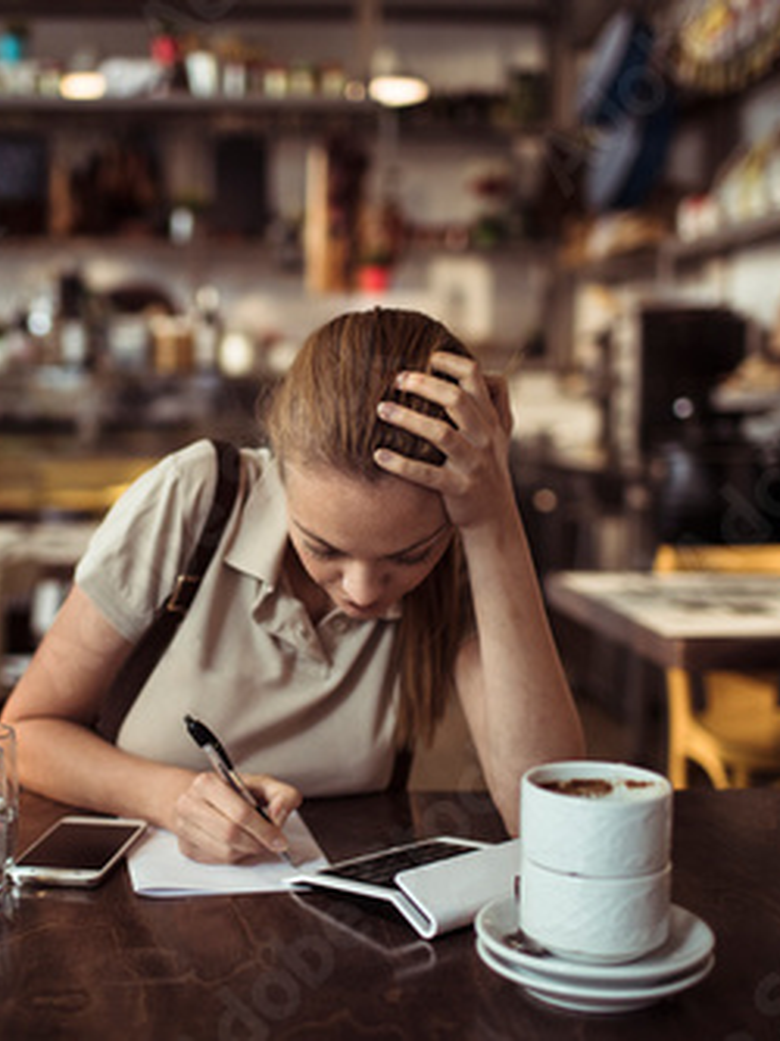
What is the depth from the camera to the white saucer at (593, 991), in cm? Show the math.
Edge pixels: (478, 956), (714, 967)
Physical size across the line of sight ≈ 17.4 cm
Apparent size = √((714 - 478)² + (967 - 956)²) = 236 px
Focal length ≈ 1330 px
Depth = focal length × physical size / apparent size = 1330 × 17.4 / 236 = 98.1 cm
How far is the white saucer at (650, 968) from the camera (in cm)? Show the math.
Edge pixels: (477, 936), (715, 944)
Physical size across the line of sight ≈ 18.1 cm
Apparent size = √((715 - 477)² + (944 - 936)²) = 238 px
Depth = focal length × physical size / apparent size = 1330 × 18.1 / 238 = 101.1 cm
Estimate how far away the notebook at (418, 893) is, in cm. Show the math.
Edge pixels: (294, 888), (511, 841)
Physical size across the line of sight ≈ 19.9 cm
Apparent size = √((511 - 294)² + (888 - 841)²) = 222 px
Depth = focal length × physical size / apparent size = 1330 × 19.9 / 222 = 119.2 cm
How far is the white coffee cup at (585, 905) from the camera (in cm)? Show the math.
Edge pixels: (517, 909), (671, 913)
Physical size across the line of sight ≈ 11.5 cm
Apparent size = √((671 - 517)² + (913 - 909)²) = 154 px
Depth = focal length × physical size / apparent size = 1330 × 11.5 / 154 = 99.3 cm
